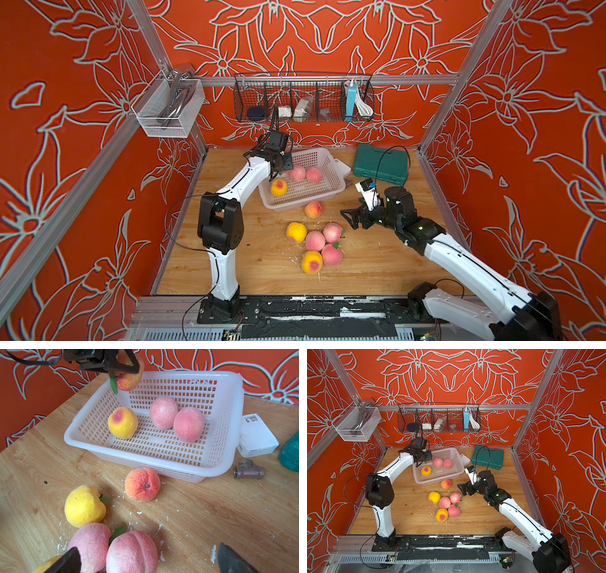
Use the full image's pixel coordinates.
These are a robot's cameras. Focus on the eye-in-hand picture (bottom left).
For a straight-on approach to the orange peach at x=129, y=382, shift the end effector 4.5 cm to the left and 11.4 cm up.
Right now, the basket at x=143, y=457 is 16.9 cm from the gripper tips.
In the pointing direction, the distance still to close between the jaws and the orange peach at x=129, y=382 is 28.3 cm.
